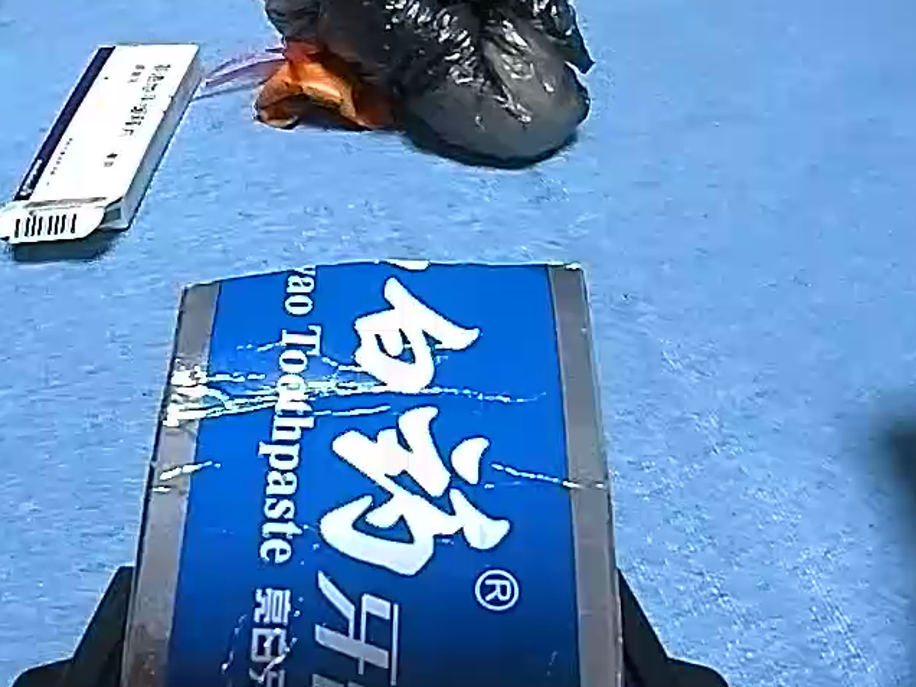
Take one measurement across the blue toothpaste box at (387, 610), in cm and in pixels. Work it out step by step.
Actual size ≈ 5.4 cm
Opposite edges: (131, 610), (617, 610)
Size in pixels = 617 − 131 = 486 px
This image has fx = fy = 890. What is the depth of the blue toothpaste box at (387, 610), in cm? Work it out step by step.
Depth = focal length × actual size / size in pixels = 890 × 5.4 / 486 = 9.9 cm
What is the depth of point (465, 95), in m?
0.283
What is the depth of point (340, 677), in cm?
8.8
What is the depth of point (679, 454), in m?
0.218
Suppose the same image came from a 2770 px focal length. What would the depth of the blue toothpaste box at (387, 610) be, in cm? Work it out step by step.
Depth = focal length × actual size / size in pixels = 2770 × 5.4 / 486 = 30.8 cm
